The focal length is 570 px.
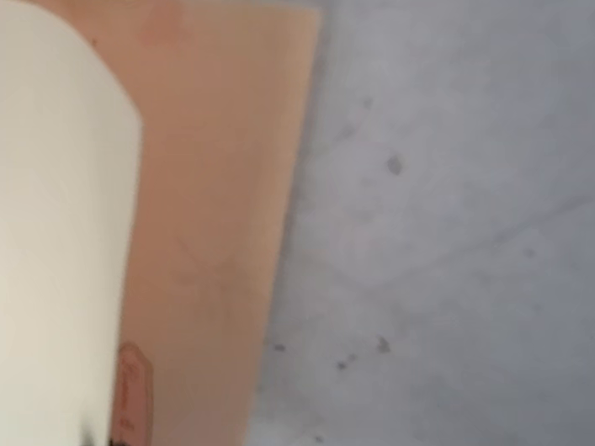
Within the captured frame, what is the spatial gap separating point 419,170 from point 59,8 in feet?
0.159

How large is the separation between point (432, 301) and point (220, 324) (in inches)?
1.10

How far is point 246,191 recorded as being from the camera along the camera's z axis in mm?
77

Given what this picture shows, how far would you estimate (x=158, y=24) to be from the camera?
6.7cm

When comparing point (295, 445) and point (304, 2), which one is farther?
point (295, 445)

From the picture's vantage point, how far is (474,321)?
8.7 centimetres

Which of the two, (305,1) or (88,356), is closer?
(305,1)

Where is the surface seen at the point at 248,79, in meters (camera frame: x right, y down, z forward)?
(-0.006, -0.016, 0.070)

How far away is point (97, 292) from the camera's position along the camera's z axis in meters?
0.085

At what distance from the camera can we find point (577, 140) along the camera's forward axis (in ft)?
0.248

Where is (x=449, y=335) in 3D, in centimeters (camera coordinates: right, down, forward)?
(1.8, 1.3, 8.9)

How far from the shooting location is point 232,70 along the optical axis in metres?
0.070

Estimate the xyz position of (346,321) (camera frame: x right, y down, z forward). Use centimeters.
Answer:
(0.6, 1.2, 8.7)

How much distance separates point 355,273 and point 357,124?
0.065ft

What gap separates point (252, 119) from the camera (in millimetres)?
73

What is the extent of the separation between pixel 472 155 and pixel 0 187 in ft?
0.206

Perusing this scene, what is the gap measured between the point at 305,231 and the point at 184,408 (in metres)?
0.036

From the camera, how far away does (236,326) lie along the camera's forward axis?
87 millimetres

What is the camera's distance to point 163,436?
0.320 feet

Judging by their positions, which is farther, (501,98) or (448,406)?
(448,406)

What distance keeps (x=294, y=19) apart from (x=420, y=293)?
1.50 inches
